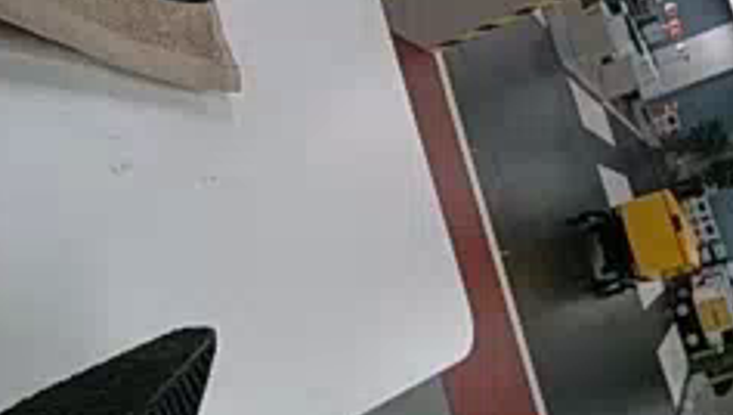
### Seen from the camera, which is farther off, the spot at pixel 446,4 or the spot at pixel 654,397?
the spot at pixel 654,397

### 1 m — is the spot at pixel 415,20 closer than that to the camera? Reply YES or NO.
NO

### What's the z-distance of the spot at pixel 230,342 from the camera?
0.33 m

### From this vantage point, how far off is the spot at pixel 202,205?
0.34 m

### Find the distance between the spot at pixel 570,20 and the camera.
6.75 m

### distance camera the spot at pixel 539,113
4.99 m

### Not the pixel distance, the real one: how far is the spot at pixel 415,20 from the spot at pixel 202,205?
2.55 m

